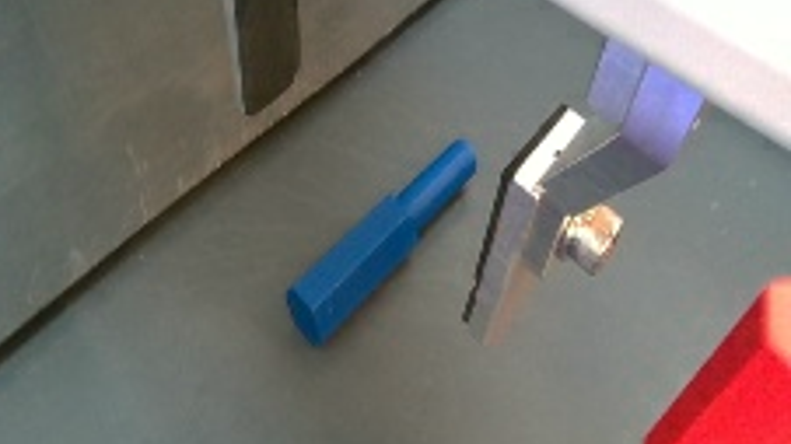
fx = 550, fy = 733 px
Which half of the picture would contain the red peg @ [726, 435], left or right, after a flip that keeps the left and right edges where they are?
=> right
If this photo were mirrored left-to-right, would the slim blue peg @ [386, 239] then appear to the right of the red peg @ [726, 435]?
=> yes
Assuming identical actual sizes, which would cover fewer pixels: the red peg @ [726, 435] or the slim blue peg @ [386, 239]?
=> the slim blue peg
